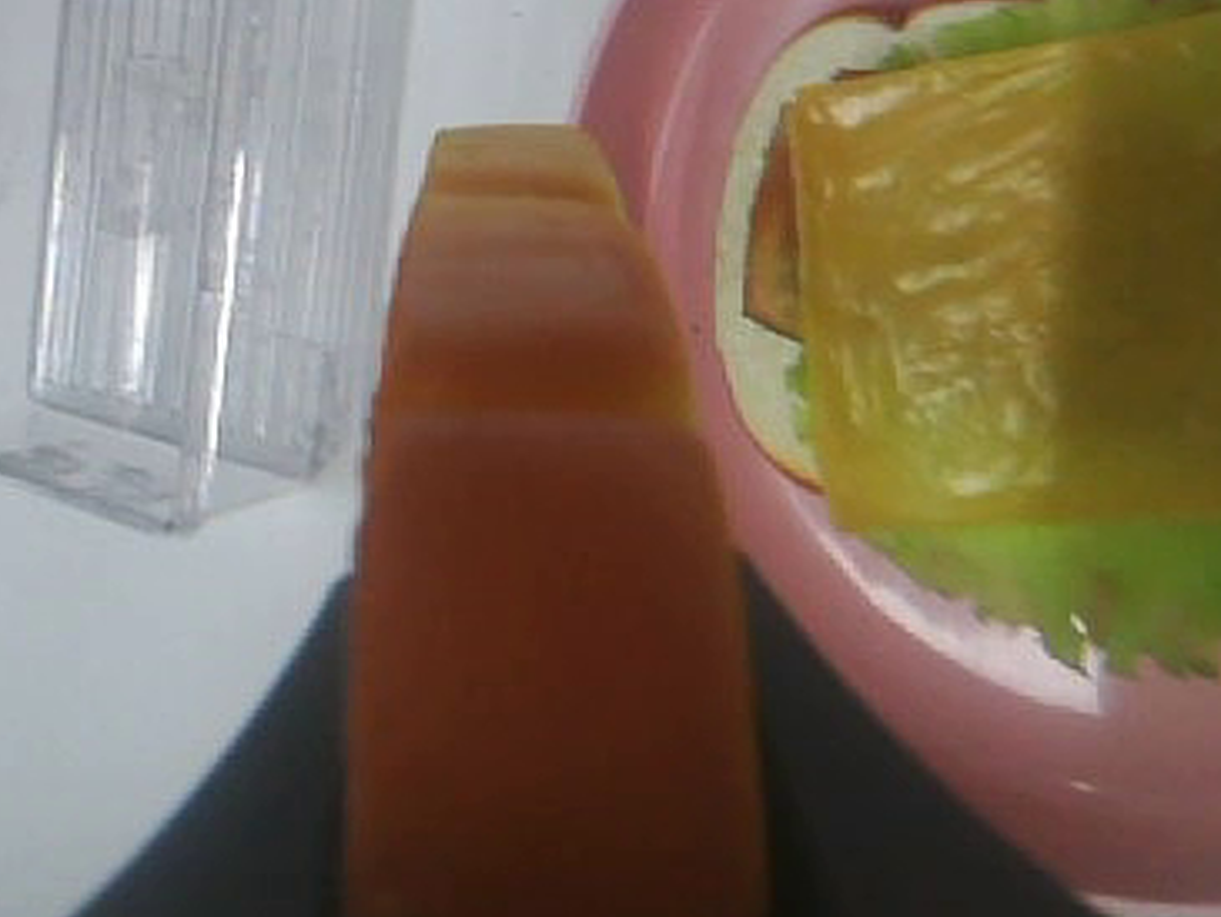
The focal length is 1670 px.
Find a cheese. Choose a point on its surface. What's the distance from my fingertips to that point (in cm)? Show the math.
Where the fingertips would meet: pixel (510, 684), depth ≈ 12.0 cm
Cheese: pixel (1068, 262), depth ≈ 27.4 cm
Forward = object depth − fingertip depth = 27.4 − 12.0 = 15.4 cm
Right of the fingertips ≈ 9.2 cm
Down from the fingertips ≈ -2.9 cm
Straight-line distance = √(forward² + right² + down²) = √(15.4² + 9.2² + (-2.9)²) = 18.2 cm
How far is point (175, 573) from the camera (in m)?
0.46
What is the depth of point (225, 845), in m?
0.08
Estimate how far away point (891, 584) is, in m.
0.32
